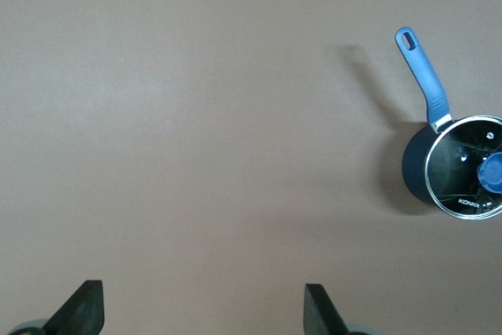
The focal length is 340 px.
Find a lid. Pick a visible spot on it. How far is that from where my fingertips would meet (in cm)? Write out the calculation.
Where the fingertips would meet: at (204, 303), depth: about 16.4 cm
Lid: at (466, 148), depth: about 59.6 cm
Forward = object depth - fingertip depth = 59.6 - 16.4 = 43.2 cm
Right of the fingertips: about 43.5 cm
Down from the fingertips: about -10.7 cm
Straight-line distance = sqrt(forward^2 + right^2 + down^2) = sqrt(43.2^2 + 43.5^2 + (-10.7)^2) = 62.2 cm
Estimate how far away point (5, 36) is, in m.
0.606
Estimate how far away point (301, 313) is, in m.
0.674
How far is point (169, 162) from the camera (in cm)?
63.6
